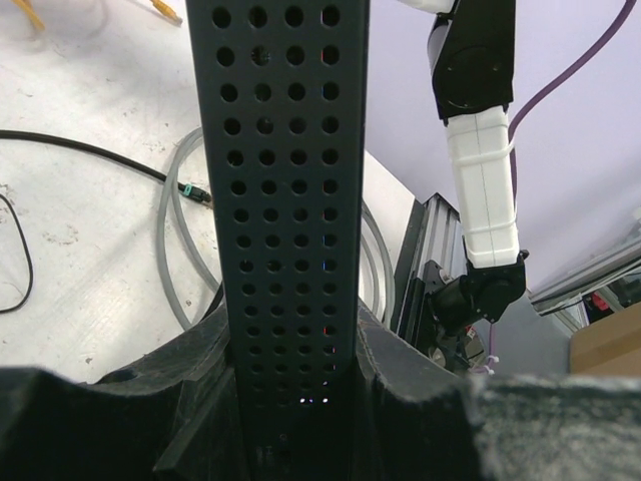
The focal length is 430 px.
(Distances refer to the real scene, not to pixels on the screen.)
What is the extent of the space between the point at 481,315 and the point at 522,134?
1.193ft

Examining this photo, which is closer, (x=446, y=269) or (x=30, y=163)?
(x=30, y=163)

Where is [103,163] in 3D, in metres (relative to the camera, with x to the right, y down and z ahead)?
(-0.202, -0.071, 0.399)

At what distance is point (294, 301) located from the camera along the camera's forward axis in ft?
0.289

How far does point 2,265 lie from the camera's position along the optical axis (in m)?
0.298

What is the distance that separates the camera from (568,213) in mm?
781

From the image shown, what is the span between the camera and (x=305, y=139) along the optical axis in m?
0.073

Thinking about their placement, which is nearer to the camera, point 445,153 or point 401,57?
point 401,57

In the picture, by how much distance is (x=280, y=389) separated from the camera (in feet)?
0.294

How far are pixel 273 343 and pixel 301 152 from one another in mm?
43

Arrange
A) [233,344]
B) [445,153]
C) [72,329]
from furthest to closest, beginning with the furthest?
[445,153] > [72,329] > [233,344]

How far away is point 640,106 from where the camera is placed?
0.658 metres

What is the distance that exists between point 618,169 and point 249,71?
0.826 m

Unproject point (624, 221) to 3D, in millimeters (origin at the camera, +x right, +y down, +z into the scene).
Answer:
(535, -33, 762)

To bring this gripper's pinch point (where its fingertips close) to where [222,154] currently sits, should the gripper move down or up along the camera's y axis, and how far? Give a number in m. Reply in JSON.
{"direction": "up", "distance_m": 0.033}

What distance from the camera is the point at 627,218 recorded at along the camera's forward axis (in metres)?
0.758

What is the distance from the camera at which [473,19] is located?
1.043ft

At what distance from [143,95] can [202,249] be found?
0.666ft

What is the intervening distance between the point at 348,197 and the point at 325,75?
2.1 cm

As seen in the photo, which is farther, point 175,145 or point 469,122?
point 175,145

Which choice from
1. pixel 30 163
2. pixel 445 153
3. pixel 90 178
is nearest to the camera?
pixel 30 163

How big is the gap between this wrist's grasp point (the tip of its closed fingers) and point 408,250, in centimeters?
53.4

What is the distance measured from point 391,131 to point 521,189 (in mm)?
256

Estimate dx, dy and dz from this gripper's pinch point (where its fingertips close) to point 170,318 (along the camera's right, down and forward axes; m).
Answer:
(-0.117, 0.046, 0.208)

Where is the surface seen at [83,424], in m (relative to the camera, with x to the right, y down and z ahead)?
(-0.018, 0.014, 0.031)

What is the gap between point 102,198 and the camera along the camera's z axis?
379mm

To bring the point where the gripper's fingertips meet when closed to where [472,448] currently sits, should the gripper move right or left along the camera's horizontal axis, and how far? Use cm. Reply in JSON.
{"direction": "right", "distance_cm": 1.8}
